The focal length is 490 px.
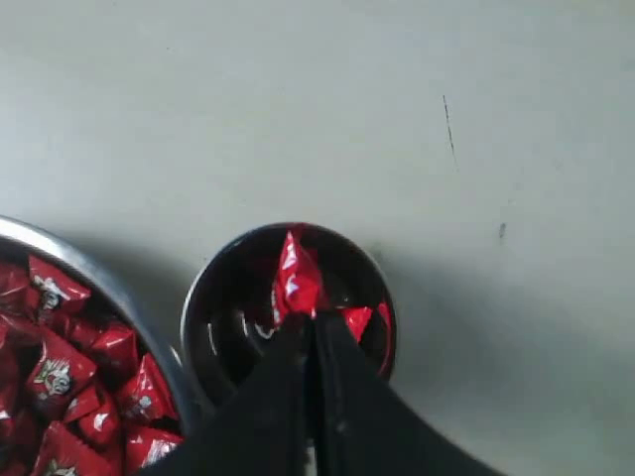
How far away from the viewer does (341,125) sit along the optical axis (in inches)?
9.35

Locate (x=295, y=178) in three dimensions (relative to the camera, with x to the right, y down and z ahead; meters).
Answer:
(-0.010, -0.018, 0.234)

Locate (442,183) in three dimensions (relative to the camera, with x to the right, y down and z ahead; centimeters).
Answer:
(6.0, -1.6, 23.2)

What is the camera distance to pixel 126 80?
0.243 m

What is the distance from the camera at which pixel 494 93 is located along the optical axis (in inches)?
9.38

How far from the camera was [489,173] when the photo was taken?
0.233 meters

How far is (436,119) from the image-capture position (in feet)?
0.777

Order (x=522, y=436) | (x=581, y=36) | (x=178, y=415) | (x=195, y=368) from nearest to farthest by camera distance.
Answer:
(x=195, y=368) < (x=178, y=415) < (x=522, y=436) < (x=581, y=36)

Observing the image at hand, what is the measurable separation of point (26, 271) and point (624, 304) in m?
0.262

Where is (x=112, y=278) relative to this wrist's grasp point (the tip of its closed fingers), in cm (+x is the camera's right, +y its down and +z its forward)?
(-7.9, -0.8, 7.2)

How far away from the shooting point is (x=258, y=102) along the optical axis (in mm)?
240

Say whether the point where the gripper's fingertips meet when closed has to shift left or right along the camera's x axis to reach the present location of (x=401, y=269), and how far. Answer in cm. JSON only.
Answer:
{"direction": "right", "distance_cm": 4.0}

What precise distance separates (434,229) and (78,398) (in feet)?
0.554

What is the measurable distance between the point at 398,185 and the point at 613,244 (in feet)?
0.333

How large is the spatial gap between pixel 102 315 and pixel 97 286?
3.2cm

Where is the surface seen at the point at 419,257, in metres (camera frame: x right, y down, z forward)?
(0.048, 0.019, 0.228)

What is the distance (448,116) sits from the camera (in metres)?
0.237

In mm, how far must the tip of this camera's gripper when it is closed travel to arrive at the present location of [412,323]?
114

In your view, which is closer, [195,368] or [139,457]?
[195,368]

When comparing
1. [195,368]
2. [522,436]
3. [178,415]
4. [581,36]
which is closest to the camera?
[195,368]

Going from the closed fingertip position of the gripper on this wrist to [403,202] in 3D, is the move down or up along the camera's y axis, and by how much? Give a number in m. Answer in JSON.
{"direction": "up", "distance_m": 0.039}

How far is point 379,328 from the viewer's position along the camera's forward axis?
6.05 inches

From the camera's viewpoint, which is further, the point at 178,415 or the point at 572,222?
the point at 572,222

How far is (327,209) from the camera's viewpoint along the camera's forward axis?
0.232 m

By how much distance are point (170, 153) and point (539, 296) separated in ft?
0.607

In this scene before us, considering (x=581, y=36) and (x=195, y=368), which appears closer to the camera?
(x=195, y=368)

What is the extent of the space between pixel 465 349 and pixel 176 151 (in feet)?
0.538
